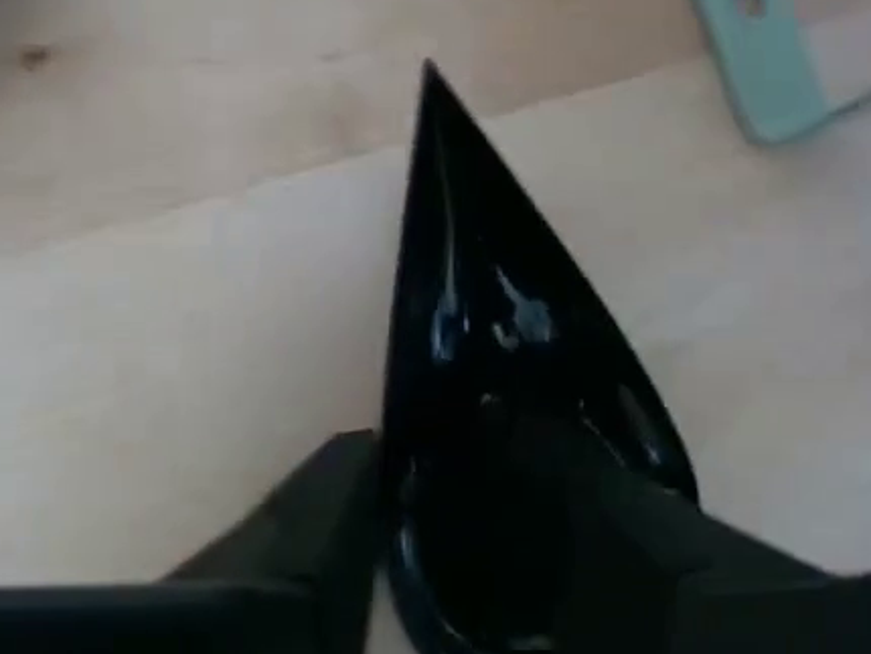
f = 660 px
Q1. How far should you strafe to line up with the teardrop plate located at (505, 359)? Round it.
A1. right: 1 cm

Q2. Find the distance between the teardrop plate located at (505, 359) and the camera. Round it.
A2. 10 cm

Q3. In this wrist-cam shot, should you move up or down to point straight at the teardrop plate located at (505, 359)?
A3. up

